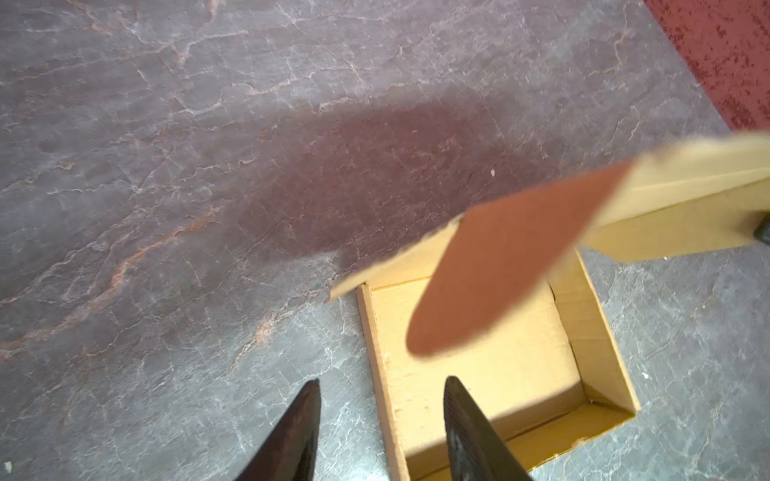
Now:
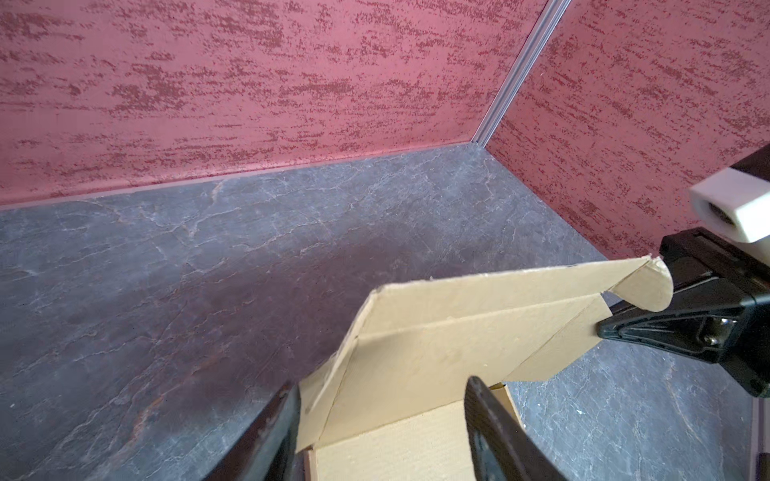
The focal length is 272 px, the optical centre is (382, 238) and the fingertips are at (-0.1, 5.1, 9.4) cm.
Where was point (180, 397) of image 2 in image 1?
[161, 256]
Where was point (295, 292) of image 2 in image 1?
[306, 158]
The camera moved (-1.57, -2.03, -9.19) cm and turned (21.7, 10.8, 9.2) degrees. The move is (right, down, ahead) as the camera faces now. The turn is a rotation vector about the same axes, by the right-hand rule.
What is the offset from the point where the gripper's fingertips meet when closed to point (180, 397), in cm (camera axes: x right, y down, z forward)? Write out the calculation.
Match in image 1: (161, 256)
Lens distortion: small
Without the rotation = (161, 256) rotated by (-21.7, -10.8, -9.2) degrees = (30, 443)
Shift in x = 30 - 180 = -150 px
Pixels from centre = 30 - 382 = -352 px
Depth = (focal length * move right - pixels from centre * move ahead) / shift = (272 * (-1.57) - (-352) * (-9.19)) / (-150) = (-427.04 - 3234.88) / (-150) = -3661.92 / (-150) = 24.4 cm
Right of the camera ~ -18.2 cm
Down from the camera ~ 13.4 cm
Offset = (right, down, depth) - fingertips = (-18.2, 13.4, 24.4) - (-0.1, 5.1, 9.4) = (-18.1, 8.3, 15.0) cm
If I closed now, would that point be between the fingertips? no
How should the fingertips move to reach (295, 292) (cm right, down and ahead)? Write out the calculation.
Match in image 1: (306, 158)
Lens distortion: small
Without the rotation = (306, 158) rotated by (-21.7, -10.8, -9.2) degrees = (246, 279)
Shift in x = 246 - 295 = -49 px
Pixels from centre = 246 - 382 = -136 px
Depth = (focal length * move right - pixels from centre * move ahead) / shift = (272 * (-1.57) - (-136) * (-9.19)) / (-49) = (-427.04 - 1249.84) / (-49) = -1676.88 / (-49) = 34.2 cm
Right of the camera ~ -10.9 cm
Down from the camera ~ 6.3 cm
Offset = (right, down, depth) - fingertips = (-10.9, 6.3, 34.2) - (-0.1, 5.1, 9.4) = (-10.8, 1.2, 24.8) cm
If I closed now, would that point be between the fingertips? no
